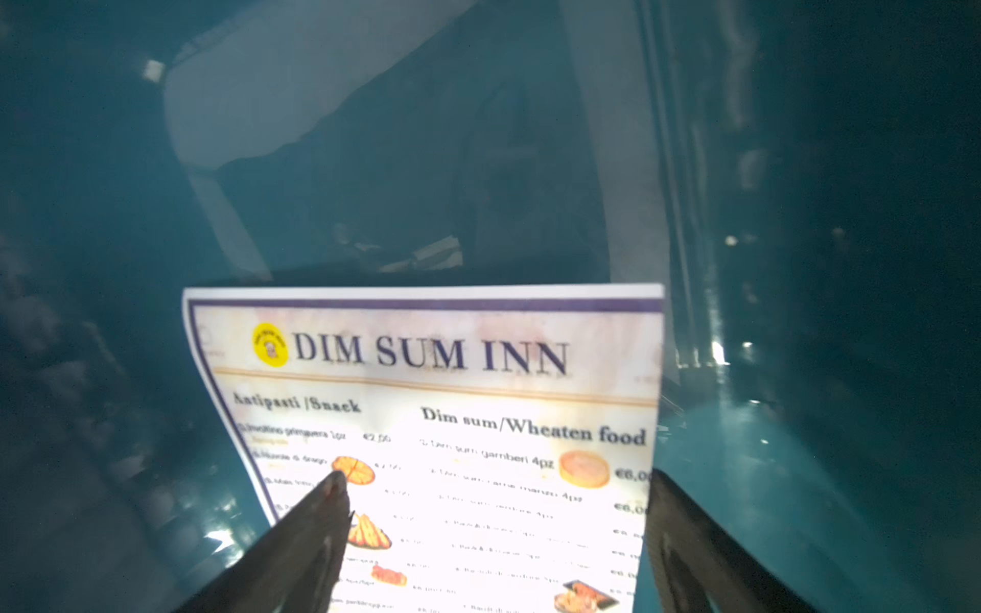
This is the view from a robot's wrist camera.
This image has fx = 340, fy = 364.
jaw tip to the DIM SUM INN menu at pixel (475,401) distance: 24 millimetres.
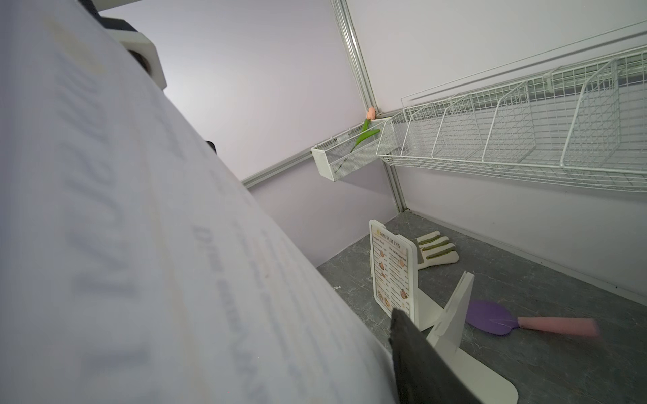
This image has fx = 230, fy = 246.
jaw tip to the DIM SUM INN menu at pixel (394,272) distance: 443 millimetres.
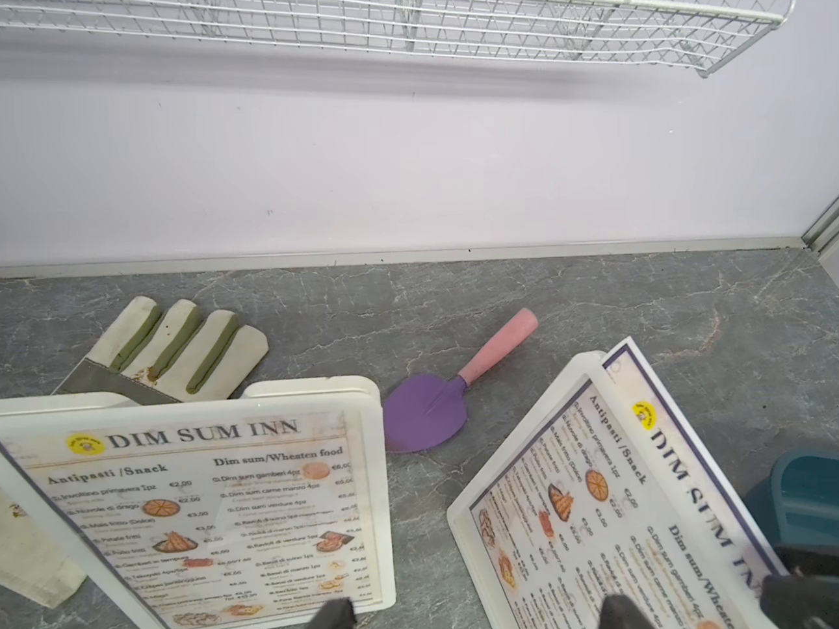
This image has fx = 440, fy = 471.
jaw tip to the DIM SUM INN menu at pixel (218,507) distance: 189 millimetres.
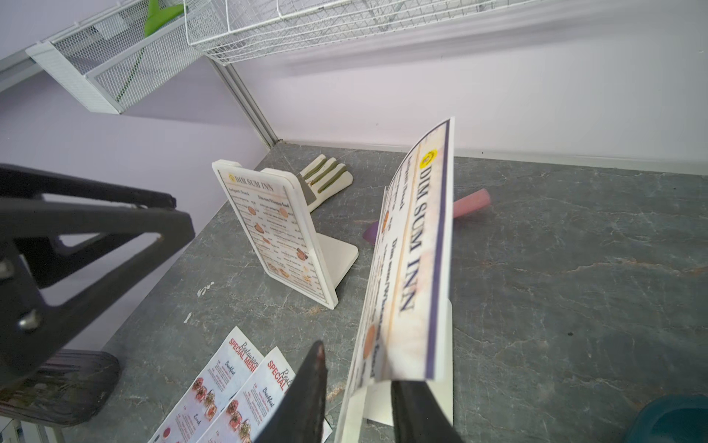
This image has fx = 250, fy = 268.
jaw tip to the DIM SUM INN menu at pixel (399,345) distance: 23 millimetres.
